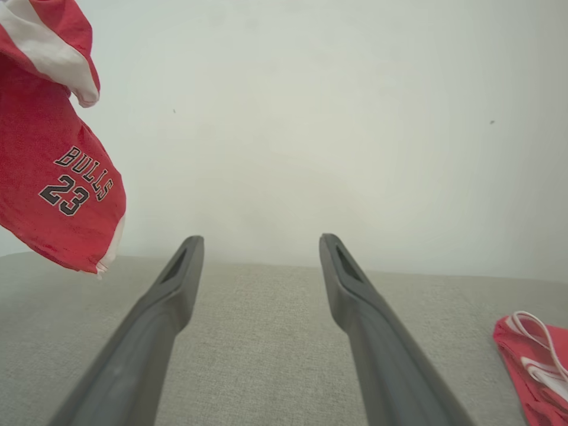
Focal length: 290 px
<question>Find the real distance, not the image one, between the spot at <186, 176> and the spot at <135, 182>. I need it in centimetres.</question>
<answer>Around 12.7 centimetres</answer>
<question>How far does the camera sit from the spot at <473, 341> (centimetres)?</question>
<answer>Around 28.4 centimetres</answer>
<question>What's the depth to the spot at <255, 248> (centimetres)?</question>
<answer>Around 64.2 centimetres</answer>
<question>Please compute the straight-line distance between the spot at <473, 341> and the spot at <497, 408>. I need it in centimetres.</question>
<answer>Around 7.8 centimetres</answer>
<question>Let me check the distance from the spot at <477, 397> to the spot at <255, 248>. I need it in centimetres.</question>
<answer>Around 47.8 centimetres</answer>
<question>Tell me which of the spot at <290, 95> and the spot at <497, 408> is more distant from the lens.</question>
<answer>The spot at <290, 95></answer>
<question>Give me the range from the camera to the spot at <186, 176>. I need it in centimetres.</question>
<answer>Around 62.2 centimetres</answer>
